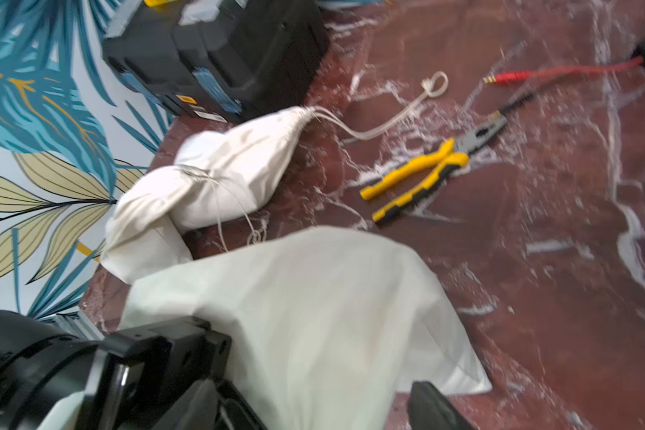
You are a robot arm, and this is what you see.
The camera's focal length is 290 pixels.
> How far ahead along the tool axis is the drawstring at column 372, row 135 from the TCP?
0.366m or so.
> How much do the fingers need to go left or right to get in line with the drawstring at column 372, row 135?
Something like 0.086m right.
